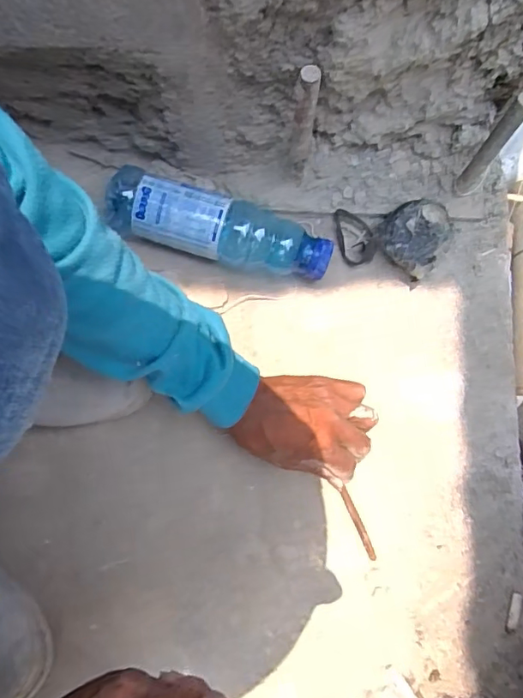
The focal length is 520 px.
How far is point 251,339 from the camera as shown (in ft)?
1.713

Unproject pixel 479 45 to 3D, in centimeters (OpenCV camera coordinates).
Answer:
(16.4, -22.9, 39.3)

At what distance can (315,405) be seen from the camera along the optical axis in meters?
0.431

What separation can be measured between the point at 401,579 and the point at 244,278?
321mm

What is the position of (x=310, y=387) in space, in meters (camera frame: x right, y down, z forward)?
(0.042, 0.032, 0.444)

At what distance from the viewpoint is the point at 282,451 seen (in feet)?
1.410

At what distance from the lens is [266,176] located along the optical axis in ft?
1.726

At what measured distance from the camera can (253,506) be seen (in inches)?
19.26

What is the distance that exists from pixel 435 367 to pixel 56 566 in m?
0.401

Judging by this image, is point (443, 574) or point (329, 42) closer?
point (329, 42)

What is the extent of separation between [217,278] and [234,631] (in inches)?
13.00

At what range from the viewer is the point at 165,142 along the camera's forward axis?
1.630 ft

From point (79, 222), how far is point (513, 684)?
0.509 m

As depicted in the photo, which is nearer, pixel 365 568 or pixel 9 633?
pixel 9 633

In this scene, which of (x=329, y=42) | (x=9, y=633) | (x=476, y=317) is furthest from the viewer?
(x=476, y=317)

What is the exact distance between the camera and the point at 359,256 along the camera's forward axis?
1.725 ft

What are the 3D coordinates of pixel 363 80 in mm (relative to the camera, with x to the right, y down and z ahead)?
(82, -218, 424)

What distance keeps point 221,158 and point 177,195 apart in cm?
6.5

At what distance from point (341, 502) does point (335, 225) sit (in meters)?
0.274

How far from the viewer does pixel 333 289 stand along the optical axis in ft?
1.738

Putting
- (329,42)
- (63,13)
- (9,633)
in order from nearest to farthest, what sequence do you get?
(63,13) < (329,42) < (9,633)

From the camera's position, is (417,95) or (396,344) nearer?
(417,95)

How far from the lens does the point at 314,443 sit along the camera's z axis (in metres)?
0.417
